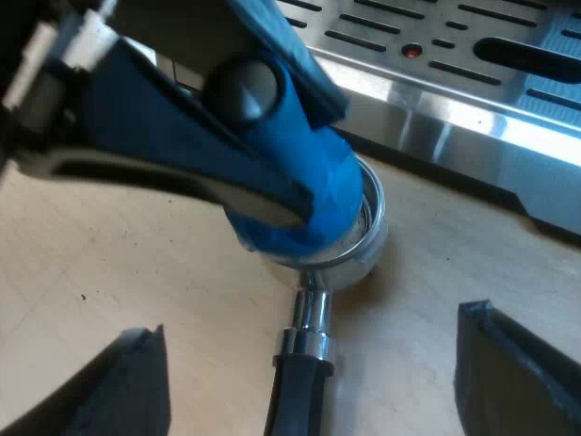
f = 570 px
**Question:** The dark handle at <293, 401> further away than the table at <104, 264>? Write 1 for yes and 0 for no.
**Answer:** 0

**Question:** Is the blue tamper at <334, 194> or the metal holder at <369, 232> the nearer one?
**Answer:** The blue tamper.

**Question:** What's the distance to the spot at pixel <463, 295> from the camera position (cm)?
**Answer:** Approx. 27.4 centimeters.

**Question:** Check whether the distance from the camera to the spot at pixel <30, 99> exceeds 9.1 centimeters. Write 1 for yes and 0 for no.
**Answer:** 1

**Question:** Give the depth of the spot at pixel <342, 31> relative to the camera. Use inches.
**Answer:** Approx. 12.3 inches.

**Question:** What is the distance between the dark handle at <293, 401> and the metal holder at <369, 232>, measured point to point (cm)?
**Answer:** Approx. 7.3 centimeters.

